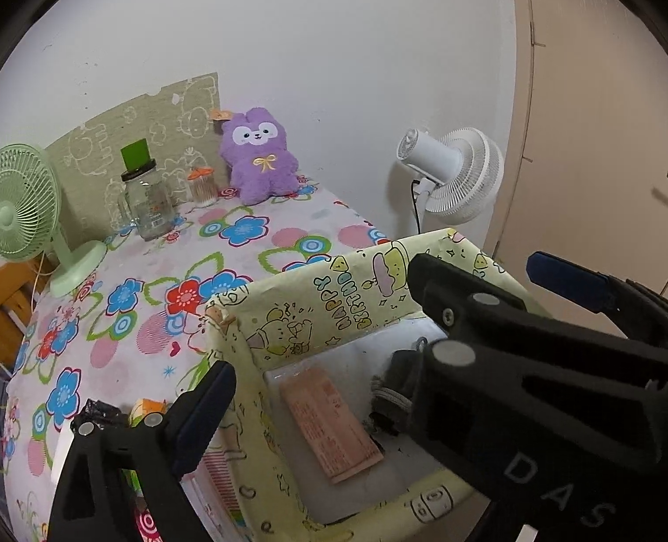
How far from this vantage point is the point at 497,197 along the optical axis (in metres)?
1.03

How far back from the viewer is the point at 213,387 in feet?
0.29

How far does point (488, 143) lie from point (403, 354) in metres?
0.61

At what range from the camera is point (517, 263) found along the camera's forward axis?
3.383 feet

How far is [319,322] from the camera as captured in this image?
0.20m

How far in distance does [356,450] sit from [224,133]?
57.6cm

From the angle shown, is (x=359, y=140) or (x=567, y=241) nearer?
(x=359, y=140)

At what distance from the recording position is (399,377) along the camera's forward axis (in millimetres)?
174

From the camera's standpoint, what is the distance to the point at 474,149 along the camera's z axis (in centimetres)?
57.0

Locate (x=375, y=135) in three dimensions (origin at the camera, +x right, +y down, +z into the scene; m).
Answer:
(0.114, -0.382, 0.684)

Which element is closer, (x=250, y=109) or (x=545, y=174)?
(x=250, y=109)

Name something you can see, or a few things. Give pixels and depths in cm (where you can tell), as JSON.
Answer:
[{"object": "green lid", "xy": [136, 155], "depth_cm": 34.5}, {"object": "pink paper", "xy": [331, 426], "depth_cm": 16.6}, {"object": "purple plush toy", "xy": [258, 156], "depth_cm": 46.5}, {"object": "small toothpick holder", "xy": [202, 185], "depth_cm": 48.0}, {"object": "green desk fan", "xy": [19, 206]}, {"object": "yellow cartoon-printed box", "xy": [335, 285], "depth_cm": 18.3}]

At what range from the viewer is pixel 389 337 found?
0.23 m

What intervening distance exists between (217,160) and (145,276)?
32.6 centimetres

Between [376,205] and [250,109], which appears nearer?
[250,109]

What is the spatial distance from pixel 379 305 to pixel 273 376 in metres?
0.10

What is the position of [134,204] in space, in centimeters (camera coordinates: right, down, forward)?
(-35.5, -12.6, 37.7)

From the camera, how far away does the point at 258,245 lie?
37.9 cm
